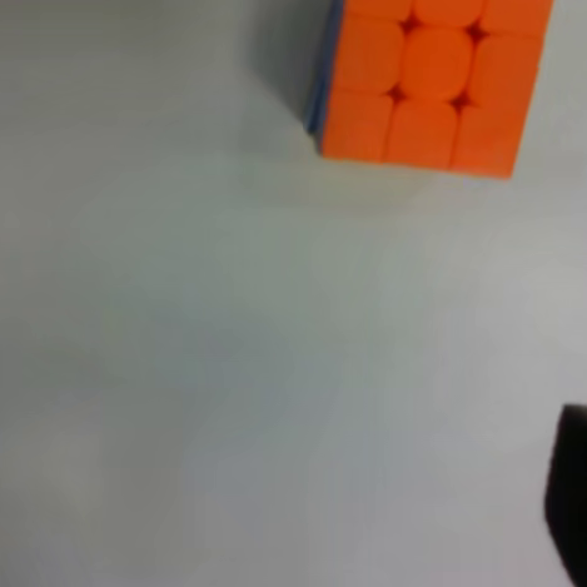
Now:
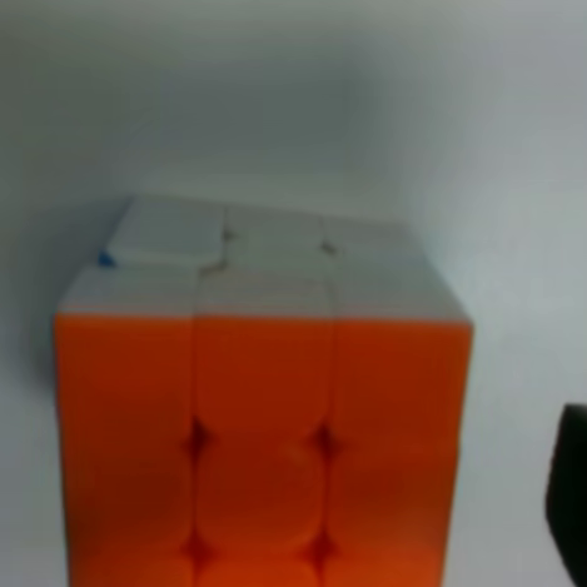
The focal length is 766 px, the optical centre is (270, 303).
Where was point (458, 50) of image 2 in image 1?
out of view
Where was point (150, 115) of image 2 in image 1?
out of view
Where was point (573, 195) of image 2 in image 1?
out of view
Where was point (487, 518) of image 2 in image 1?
[529, 206]
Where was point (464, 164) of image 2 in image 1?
out of view
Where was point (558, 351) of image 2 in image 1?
out of view
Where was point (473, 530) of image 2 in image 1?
[519, 214]
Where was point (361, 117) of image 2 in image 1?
out of view
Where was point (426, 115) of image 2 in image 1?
out of view
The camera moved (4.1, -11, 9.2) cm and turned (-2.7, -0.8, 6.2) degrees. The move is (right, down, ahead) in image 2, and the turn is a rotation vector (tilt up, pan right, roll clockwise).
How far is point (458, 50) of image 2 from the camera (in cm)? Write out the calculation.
Same point in image 1: out of view, so can't triangulate
Depth ≈ 14.7 cm
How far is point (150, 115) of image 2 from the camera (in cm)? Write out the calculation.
Same point in image 1: out of view, so can't triangulate
Depth ≈ 14.9 cm
